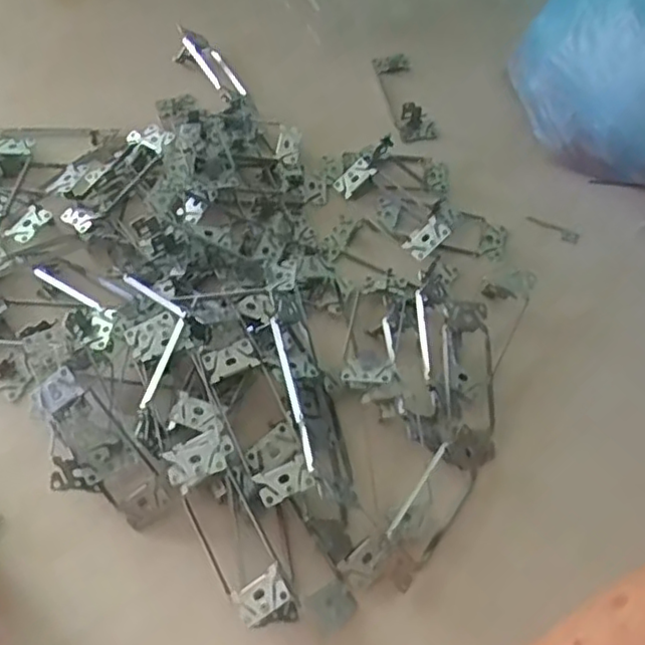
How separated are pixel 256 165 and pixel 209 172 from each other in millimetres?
52

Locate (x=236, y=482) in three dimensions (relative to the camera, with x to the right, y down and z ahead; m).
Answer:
(-0.052, 0.097, 0.404)

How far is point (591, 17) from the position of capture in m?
0.53

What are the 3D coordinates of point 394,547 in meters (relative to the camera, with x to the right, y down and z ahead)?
(0.043, 0.135, 0.399)

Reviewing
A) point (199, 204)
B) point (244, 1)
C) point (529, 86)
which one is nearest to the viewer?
point (199, 204)

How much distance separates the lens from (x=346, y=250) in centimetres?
51.7

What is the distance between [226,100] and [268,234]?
0.14 m

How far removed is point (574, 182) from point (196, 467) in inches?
15.61

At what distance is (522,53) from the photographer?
592 mm

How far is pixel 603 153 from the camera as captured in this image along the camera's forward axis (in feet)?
1.82

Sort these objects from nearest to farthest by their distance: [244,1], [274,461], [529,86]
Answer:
[274,461]
[529,86]
[244,1]

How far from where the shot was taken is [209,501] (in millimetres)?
415

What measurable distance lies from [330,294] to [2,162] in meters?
0.28

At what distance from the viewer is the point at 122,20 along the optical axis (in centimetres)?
62.5

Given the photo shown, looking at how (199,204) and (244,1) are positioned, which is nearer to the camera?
(199,204)

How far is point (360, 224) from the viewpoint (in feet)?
1.74

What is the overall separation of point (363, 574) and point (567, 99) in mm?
397

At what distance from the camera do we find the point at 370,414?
1.483 feet

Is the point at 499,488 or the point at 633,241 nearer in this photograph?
the point at 499,488

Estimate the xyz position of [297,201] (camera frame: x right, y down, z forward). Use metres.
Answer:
(-0.020, -0.097, 0.531)

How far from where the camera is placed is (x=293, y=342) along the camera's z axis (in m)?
0.46

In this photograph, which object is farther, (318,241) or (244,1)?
(244,1)

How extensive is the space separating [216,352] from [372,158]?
0.22 metres
